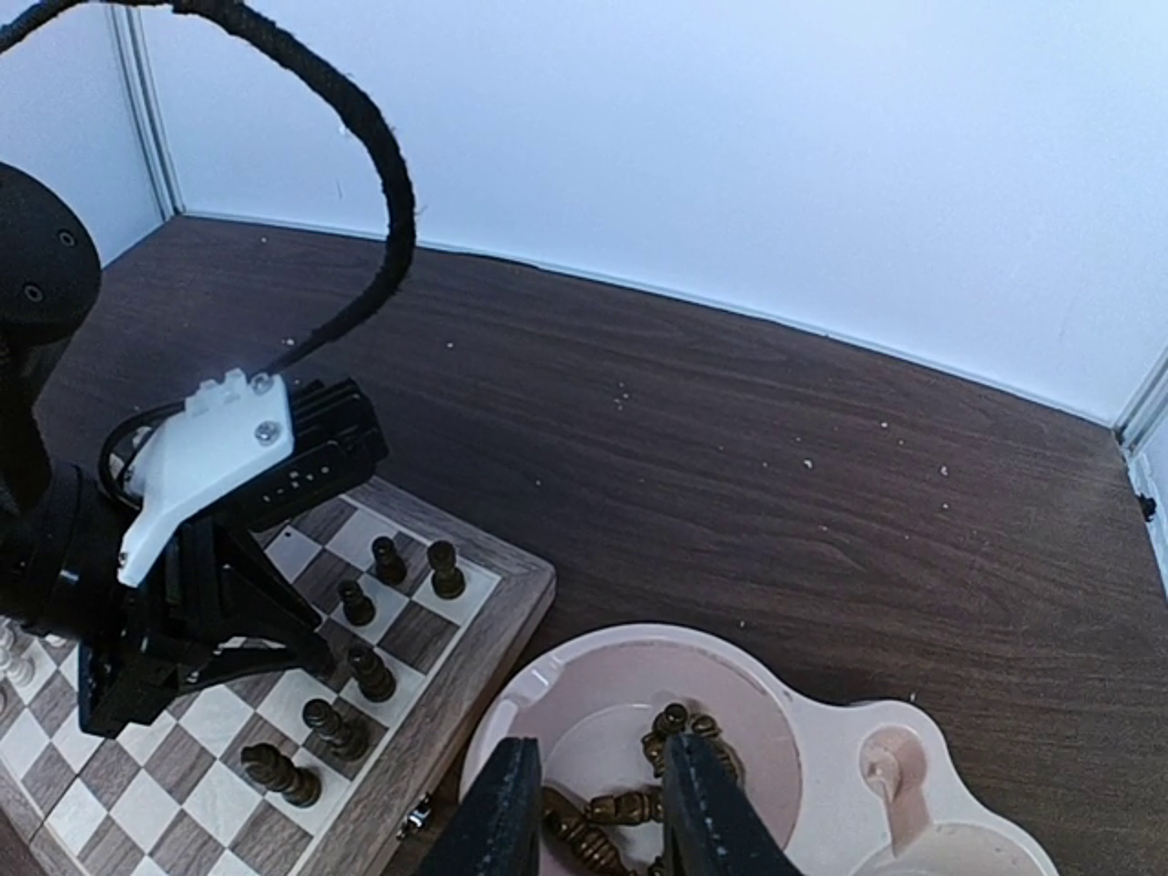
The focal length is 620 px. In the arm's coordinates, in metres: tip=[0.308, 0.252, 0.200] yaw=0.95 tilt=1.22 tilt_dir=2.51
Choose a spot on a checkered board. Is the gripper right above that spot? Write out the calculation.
Checkered board: pixel (159, 798)
Spot straight below the gripper: (588, 871)
Offset right in the picture ≈ -0.196 m
Offset up in the picture ≈ 0.000 m
Picture right, in the arm's axes = (cos(yaw), sin(yaw)) = (cos(0.95), sin(0.95)) = (0.582, 0.813)
Picture up, in the arm's axes = (-sin(yaw), cos(yaw)) = (-0.813, 0.582)
Move = offset right × picture right + offset up × picture up = -0.196 × (0.582, 0.813) + 0.000 × (-0.813, 0.582) = (-0.114, -0.159) m
Goal = tip + move = (0.308, 0.252) + (-0.114, -0.159) = (0.194, 0.093) m
Distance to move = √((-0.114)² + (-0.159)²) = 0.196 m
Lined up (within 0.02 m)? 0.196 ≥ 0.02, so no
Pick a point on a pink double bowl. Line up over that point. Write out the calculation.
Pink double bowl: pixel (853, 785)
Spot straight below the gripper: (588, 871)
Offset right in the picture ≈ 0.107 m
Offset up in the picture ≈ 0.021 m
Picture right, in the arm's axes = (cos(yaw), sin(yaw)) = (cos(0.95), sin(0.95)) = (0.582, 0.813)
Picture up, in the arm's axes = (-sin(yaw), cos(yaw)) = (-0.813, 0.582)
Move = offset right × picture right + offset up × picture up = 0.107 × (0.582, 0.813) + 0.021 × (-0.813, 0.582) = (0.045, 0.099) m
Goal = tip + move = (0.308, 0.252) + (0.045, 0.099) = (0.353, 0.351) m
Distance to move = √(0.045² + 0.099²) = 0.109 m
Lined up before moving (within 0.02 m)? 0.109 ≥ 0.02, so no
